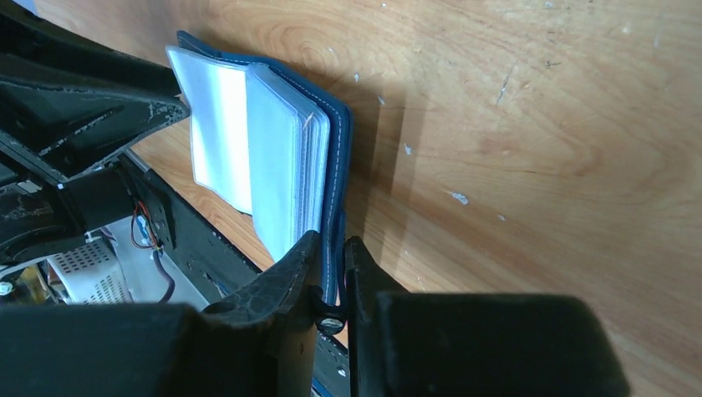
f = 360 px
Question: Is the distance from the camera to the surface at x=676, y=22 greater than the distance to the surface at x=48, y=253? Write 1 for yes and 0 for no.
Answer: 0

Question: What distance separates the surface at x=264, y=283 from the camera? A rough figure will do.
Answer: Maybe 0.09 meters.

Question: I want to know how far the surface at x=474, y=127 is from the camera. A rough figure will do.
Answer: I'd say 0.11 meters.

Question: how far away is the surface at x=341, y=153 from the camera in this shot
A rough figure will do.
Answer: Somewhere near 0.13 meters.

